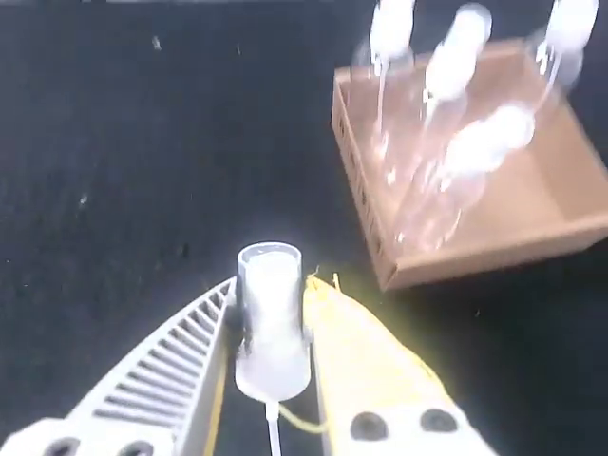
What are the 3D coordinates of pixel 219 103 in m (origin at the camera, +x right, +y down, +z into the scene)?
(-0.069, -0.114, 0.408)

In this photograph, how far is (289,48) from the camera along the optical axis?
43.8 centimetres

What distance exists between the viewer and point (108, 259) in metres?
0.335

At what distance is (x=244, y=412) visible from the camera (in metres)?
0.281

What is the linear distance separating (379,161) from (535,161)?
133 millimetres

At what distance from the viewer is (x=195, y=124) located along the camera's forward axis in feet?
1.301

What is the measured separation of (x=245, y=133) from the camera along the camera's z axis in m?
0.391

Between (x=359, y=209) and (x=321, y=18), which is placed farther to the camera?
(x=321, y=18)

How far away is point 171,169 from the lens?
14.72 inches

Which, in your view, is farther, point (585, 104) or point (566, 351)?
point (585, 104)

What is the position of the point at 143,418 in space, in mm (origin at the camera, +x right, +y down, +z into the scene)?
(-26, 34, 76)

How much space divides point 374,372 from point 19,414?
291 millimetres

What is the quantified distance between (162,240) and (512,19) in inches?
16.92

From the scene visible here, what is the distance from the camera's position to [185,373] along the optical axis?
9.0cm

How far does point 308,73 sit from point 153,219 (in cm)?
20.5

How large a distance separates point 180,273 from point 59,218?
0.384 ft

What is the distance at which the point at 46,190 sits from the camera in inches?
14.50

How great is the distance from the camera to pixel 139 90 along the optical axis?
1.368ft

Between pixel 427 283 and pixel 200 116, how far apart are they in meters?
0.248

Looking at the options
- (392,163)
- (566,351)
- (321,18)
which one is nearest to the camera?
(566,351)

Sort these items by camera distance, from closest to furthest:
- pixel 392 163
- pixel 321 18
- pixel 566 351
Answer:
pixel 566 351, pixel 392 163, pixel 321 18

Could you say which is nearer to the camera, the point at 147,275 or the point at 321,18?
the point at 147,275

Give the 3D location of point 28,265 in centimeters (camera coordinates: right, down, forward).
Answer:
(-20.6, 3.3, 33.7)
